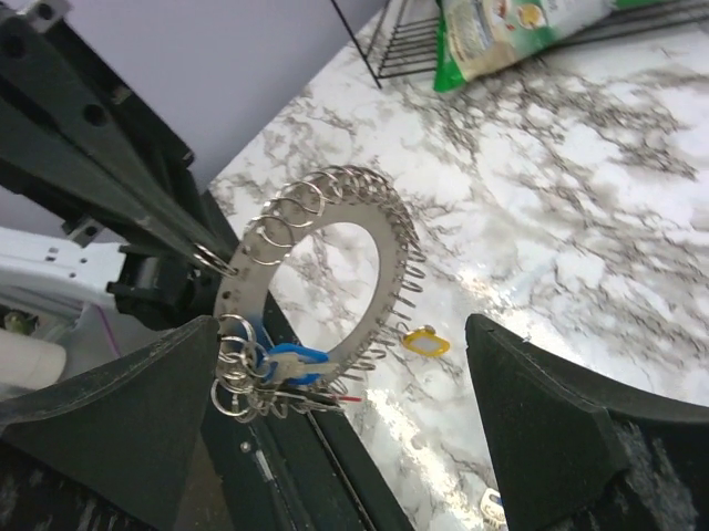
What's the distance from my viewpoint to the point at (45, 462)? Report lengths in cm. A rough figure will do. Roughly 7 cm from the viewpoint.
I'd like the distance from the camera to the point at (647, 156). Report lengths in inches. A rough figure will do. About 16 in.
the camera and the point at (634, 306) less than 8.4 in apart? no
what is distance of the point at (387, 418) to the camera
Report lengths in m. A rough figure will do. Estimated at 0.41 m.
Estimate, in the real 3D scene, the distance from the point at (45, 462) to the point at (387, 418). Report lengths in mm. It's about 371 mm.
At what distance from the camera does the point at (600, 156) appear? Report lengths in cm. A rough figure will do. Somewhere near 42 cm.
